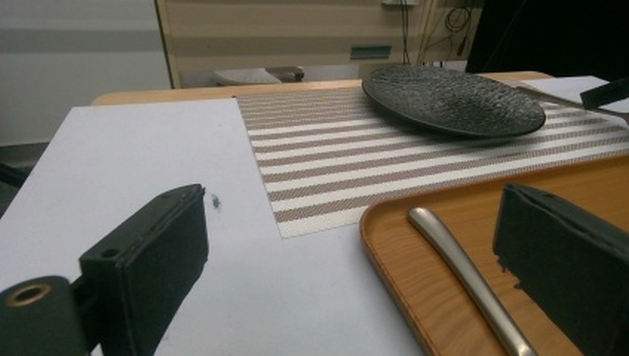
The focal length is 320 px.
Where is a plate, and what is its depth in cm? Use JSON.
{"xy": [454, 101], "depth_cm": 39.7}
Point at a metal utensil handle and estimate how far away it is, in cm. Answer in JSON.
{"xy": [425, 218], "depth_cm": 21.9}
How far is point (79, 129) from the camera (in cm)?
30.2
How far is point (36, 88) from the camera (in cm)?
114.2
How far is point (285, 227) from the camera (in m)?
0.216
